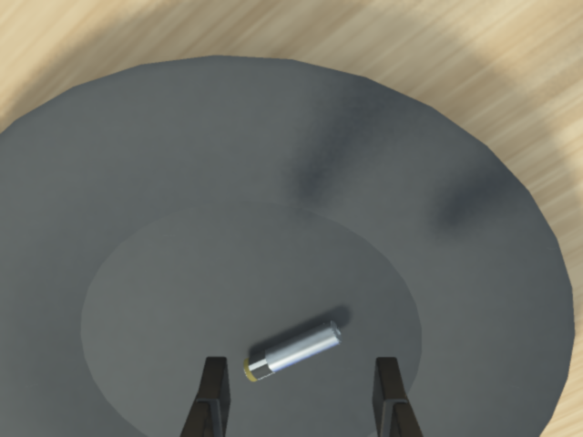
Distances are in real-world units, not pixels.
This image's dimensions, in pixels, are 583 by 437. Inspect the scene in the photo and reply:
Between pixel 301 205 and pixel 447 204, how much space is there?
5.3cm

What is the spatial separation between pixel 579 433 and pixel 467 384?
0.260 feet

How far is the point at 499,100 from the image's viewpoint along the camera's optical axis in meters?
0.173

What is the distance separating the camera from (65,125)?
15.9cm

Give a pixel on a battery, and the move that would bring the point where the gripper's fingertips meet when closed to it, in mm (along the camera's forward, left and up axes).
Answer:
(292, 350), offset (50, 3, -4)

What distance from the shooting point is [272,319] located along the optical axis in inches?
8.33

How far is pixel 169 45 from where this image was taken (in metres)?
0.166

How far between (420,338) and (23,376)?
0.177 meters

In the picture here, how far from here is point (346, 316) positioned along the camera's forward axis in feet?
0.690

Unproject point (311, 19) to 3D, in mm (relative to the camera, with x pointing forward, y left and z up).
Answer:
(162, -6, 66)

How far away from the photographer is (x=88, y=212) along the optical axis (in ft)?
0.604

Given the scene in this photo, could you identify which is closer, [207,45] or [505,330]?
[207,45]

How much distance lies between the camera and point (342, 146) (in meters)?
0.166

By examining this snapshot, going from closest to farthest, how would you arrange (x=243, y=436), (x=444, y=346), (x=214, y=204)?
(x=214, y=204) → (x=444, y=346) → (x=243, y=436)

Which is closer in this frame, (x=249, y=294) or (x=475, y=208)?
(x=475, y=208)

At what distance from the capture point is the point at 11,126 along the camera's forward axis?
15.7 centimetres

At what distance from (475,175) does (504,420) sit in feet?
0.401

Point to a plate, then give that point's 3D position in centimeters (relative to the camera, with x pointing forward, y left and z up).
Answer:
[266, 253], at (19.7, 1.0, -1.4)

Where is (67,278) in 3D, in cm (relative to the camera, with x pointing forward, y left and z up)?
(20.1, 9.1, -2.4)
